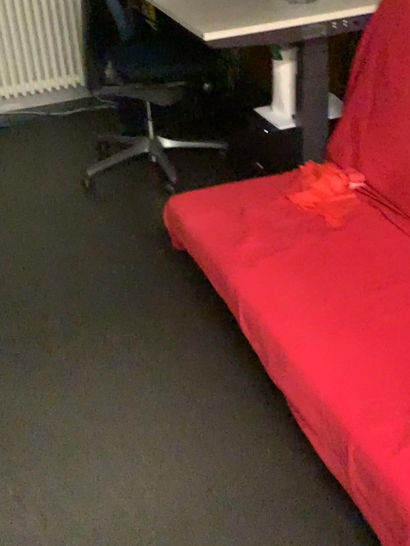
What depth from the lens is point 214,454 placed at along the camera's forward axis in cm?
198

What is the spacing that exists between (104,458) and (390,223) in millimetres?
984

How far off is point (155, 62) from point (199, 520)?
2.05m

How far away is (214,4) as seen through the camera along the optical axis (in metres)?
2.52

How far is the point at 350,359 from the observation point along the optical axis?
5.48 feet

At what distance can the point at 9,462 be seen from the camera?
6.54 feet

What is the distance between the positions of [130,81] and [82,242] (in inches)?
28.4

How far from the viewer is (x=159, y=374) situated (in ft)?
7.45

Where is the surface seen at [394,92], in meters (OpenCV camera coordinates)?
(0.55, -0.53, 2.27)

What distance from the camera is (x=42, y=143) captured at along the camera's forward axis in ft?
12.6

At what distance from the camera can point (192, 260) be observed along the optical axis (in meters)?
2.19

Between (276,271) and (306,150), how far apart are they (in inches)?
30.7

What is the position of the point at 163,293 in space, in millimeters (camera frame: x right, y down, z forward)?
(-140, 68, 2620)

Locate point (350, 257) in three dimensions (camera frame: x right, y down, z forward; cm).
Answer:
(37, -4, 200)

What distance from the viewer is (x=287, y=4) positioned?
2.41 metres

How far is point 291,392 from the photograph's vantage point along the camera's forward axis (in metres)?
1.71
